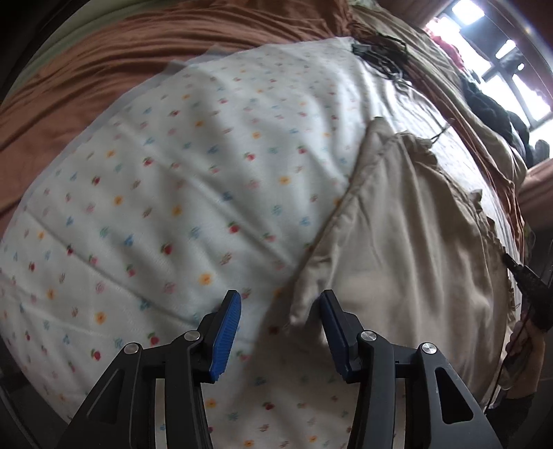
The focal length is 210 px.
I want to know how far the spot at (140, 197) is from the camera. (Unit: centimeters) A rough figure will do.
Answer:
Estimated at 12cm.
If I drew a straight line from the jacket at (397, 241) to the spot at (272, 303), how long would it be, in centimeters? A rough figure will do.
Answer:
approx 12cm
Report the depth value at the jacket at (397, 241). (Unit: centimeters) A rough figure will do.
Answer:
16cm or so.
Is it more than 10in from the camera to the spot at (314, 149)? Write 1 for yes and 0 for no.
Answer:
0
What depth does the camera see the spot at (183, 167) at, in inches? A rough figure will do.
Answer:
Estimated at 5in.
